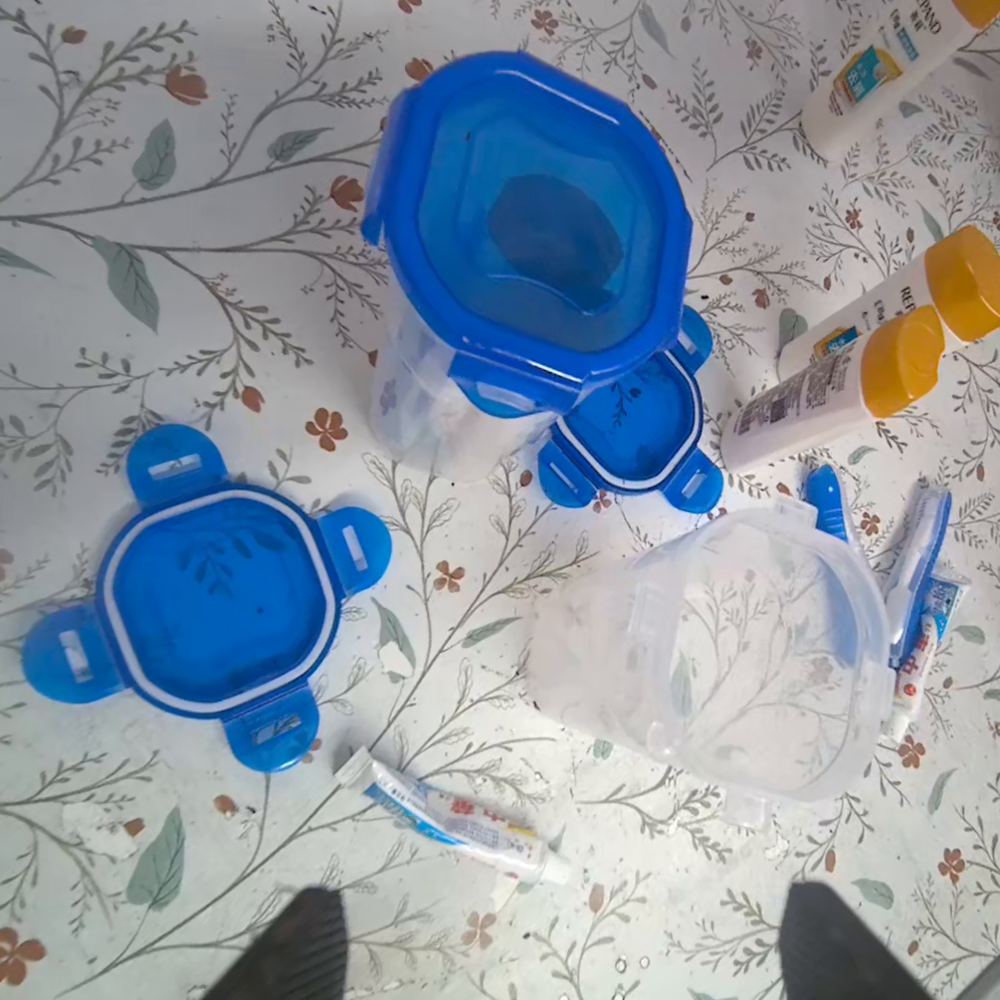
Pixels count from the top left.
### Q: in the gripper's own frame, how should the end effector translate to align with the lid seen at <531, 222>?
Before approaching the lid seen at <531, 222>, the arm must first move 1.3 centimetres to the left and 7.9 centimetres up.

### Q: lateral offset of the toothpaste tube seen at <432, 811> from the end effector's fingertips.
Relative to the jaws, the side-to-side position of the toothpaste tube seen at <432, 811> is 5.8 centimetres to the left.

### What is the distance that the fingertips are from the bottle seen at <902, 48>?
The distance from the fingertips to the bottle seen at <902, 48> is 42.3 centimetres.

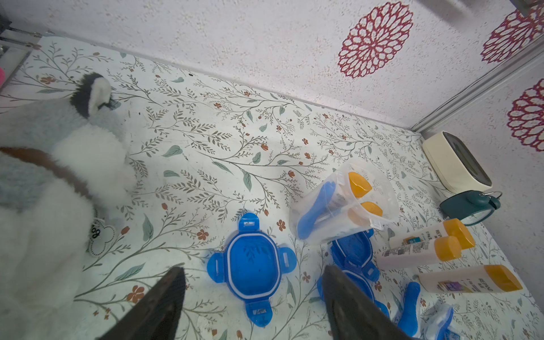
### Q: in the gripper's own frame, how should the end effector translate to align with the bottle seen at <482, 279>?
Before approaching the bottle seen at <482, 279>, the arm must first move 35.6 centimetres to the right and 19.5 centimetres down.

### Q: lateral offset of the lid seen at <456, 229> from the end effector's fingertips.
Relative to the jaws, the side-to-side position of the lid seen at <456, 229> is 31.6 centimetres to the right.

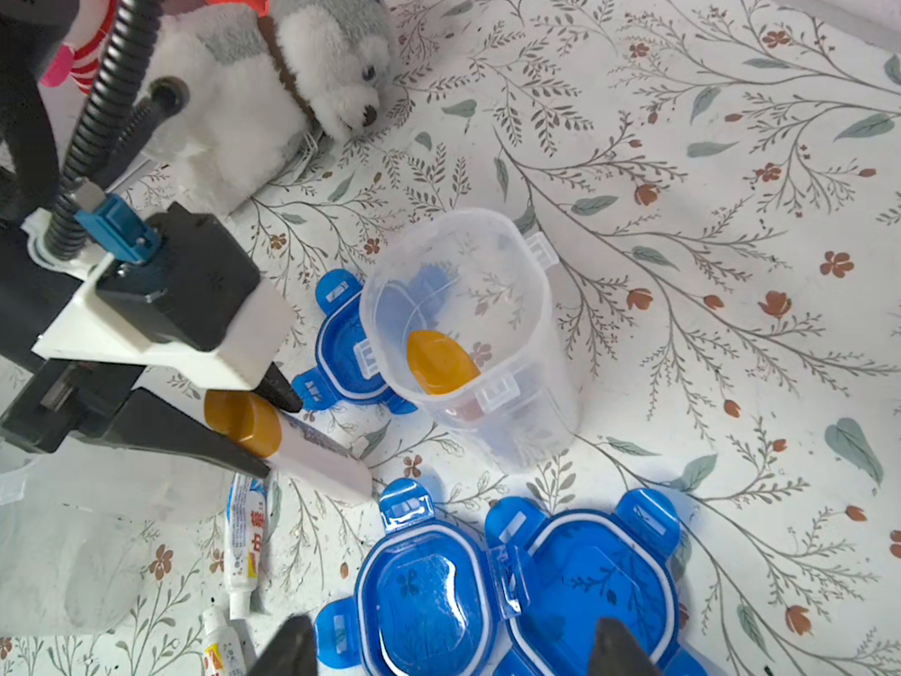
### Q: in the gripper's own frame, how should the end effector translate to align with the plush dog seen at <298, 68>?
Before approaching the plush dog seen at <298, 68>, the arm must first move 12.5 centimetres to the left and 5.9 centimetres up.

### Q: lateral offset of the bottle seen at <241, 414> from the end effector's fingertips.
Relative to the jaws, the side-to-side position of the bottle seen at <241, 414> is 9.4 centimetres to the left.

